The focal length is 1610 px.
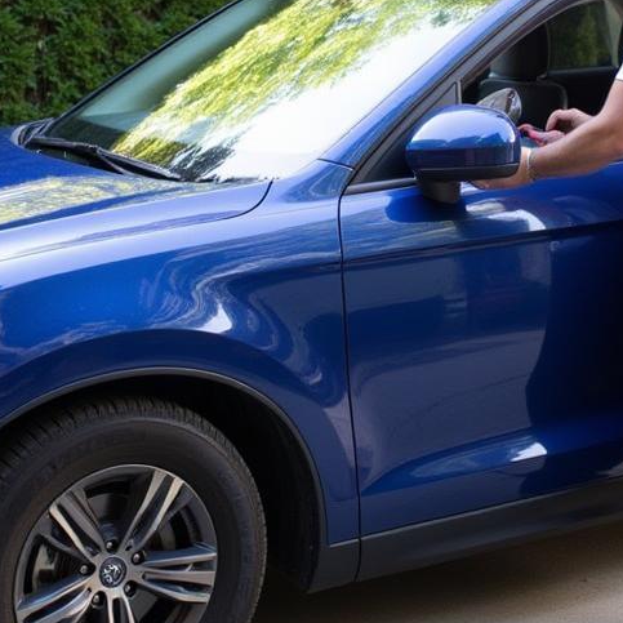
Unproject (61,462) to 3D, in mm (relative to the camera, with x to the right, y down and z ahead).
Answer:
(-493, 296, 3243)

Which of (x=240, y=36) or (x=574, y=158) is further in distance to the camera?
(x=240, y=36)

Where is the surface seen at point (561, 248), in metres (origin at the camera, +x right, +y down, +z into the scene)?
(0.59, -0.15, 3.76)

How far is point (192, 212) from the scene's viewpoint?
3.46m

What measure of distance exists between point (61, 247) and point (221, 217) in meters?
0.36

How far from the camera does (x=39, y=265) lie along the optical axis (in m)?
3.25

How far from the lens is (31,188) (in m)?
3.73

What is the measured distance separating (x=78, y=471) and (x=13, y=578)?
0.24 metres

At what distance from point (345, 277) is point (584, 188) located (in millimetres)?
690

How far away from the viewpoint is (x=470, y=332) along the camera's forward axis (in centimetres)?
365

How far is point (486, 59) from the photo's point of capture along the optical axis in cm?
382

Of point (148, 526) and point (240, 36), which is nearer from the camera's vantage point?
point (148, 526)

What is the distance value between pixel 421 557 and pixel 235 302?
797 mm

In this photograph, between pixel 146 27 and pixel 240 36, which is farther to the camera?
pixel 146 27

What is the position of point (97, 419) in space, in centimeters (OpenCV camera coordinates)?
(-43, 22, 327)

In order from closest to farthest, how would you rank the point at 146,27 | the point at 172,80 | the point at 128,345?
1. the point at 128,345
2. the point at 172,80
3. the point at 146,27

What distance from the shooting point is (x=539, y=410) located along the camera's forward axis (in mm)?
3798

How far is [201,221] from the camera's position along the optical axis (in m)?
3.44

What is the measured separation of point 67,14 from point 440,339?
475cm

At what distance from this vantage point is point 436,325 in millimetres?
3608

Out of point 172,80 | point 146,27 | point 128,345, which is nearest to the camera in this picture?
point 128,345

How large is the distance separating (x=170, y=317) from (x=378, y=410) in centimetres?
55

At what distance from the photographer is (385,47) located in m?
3.95
